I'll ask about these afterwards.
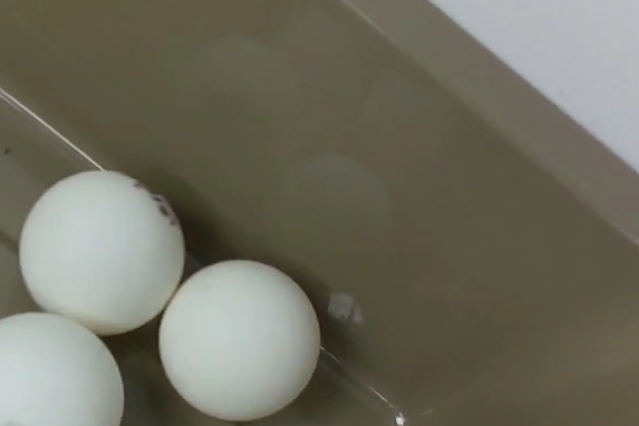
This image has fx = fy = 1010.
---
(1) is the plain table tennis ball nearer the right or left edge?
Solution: left
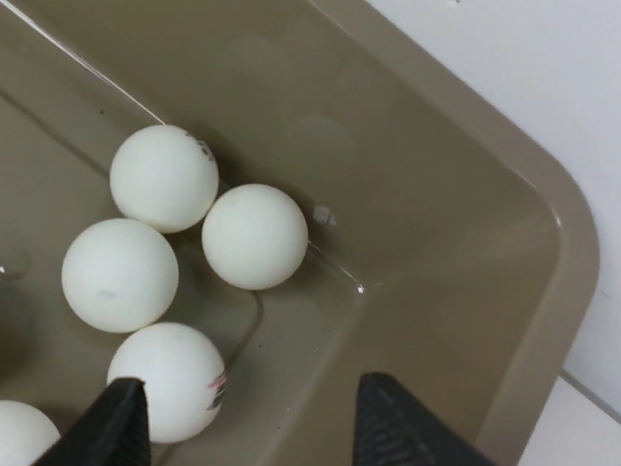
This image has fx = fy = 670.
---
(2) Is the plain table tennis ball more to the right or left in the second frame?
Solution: left
